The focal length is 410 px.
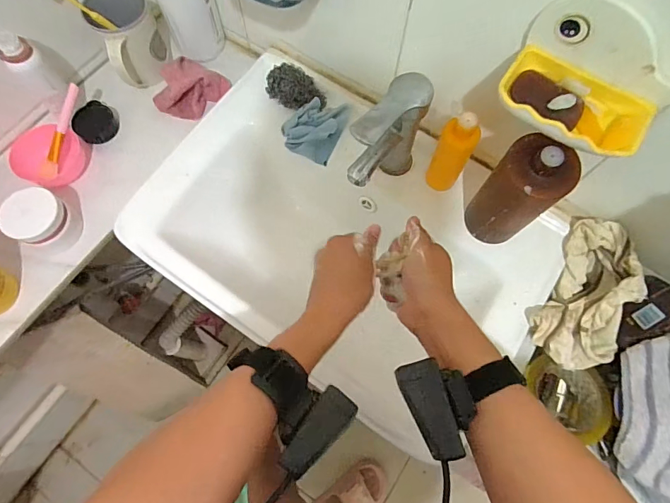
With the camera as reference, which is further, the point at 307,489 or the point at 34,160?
the point at 307,489

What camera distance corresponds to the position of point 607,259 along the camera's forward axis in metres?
0.498

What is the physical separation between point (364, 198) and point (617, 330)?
1.110ft

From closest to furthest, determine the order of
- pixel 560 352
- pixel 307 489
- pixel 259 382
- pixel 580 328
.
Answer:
pixel 259 382 < pixel 560 352 < pixel 580 328 < pixel 307 489

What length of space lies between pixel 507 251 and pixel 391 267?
7.59 inches

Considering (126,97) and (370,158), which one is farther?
(126,97)

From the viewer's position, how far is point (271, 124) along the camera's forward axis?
558mm

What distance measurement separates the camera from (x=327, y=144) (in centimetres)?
53.5

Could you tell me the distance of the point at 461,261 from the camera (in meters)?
0.519

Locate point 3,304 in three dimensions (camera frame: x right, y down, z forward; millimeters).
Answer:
(-384, 61, 471)

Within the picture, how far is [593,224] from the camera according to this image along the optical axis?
18.90 inches

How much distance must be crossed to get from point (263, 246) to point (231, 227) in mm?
51

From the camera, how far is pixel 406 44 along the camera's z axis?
0.518 m

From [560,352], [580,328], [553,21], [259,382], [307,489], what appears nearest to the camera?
[259,382]

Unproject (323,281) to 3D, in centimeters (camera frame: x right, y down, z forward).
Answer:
(-1.0, 2.7, 36.1)

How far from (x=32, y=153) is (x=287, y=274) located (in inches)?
14.18

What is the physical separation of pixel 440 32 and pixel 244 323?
1.398 ft

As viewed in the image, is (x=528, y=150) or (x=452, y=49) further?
(x=452, y=49)

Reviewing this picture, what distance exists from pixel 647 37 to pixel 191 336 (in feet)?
3.836

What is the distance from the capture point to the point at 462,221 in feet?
1.700

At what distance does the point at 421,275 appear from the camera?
35.3 centimetres

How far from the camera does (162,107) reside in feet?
1.862

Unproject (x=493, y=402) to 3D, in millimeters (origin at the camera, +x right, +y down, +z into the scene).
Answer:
(114, 109, 293)
